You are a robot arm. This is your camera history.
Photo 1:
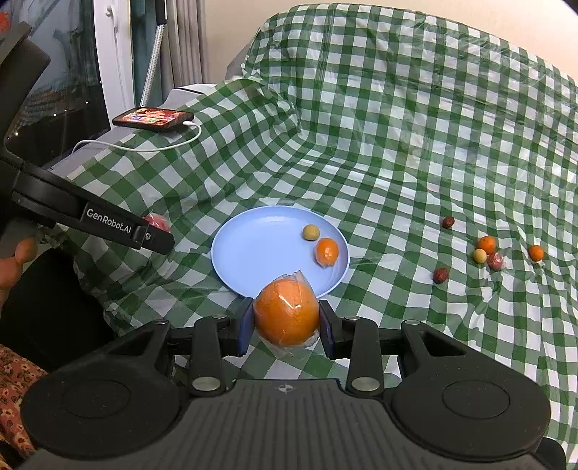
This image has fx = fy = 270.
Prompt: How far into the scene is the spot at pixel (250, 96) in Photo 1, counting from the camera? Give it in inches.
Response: approx. 22.2 in

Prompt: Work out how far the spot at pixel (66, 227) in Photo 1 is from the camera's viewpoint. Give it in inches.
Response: approx. 9.8 in

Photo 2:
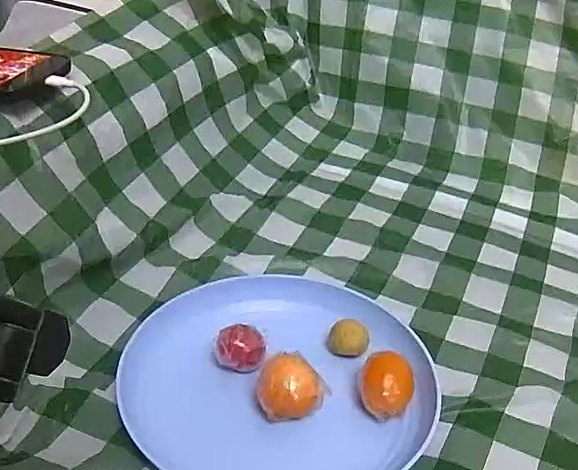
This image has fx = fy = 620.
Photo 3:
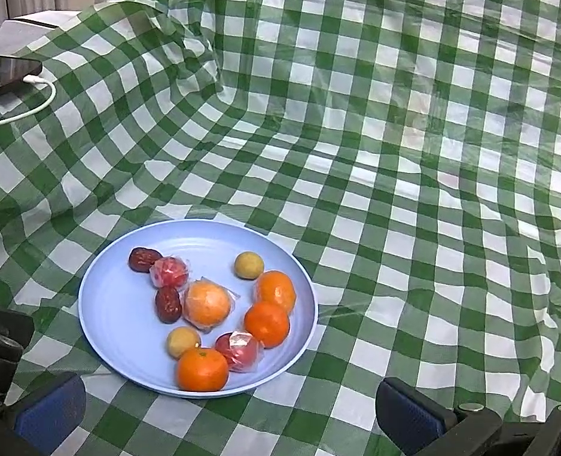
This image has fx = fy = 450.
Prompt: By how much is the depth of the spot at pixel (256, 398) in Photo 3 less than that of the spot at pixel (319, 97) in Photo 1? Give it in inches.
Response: 12.4 in

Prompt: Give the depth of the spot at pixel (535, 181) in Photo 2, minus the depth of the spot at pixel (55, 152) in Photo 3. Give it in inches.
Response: 8.5 in

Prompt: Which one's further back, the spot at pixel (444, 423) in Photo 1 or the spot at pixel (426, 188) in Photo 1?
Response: the spot at pixel (426, 188) in Photo 1

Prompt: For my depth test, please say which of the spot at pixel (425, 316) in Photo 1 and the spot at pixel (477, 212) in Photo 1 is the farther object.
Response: the spot at pixel (477, 212) in Photo 1

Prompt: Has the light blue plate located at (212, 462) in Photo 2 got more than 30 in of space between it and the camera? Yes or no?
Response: no

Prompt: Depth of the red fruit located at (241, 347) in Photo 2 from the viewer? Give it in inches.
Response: approx. 15.4 in

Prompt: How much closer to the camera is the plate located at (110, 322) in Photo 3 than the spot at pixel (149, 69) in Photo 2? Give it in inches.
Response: 7.4 in

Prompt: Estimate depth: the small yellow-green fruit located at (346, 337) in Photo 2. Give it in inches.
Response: approx. 16.3 in

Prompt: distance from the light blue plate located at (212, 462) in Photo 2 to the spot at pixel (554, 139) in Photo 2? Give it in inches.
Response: approx. 19.8 in

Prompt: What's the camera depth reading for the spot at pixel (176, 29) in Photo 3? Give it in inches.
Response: approx. 22.7 in

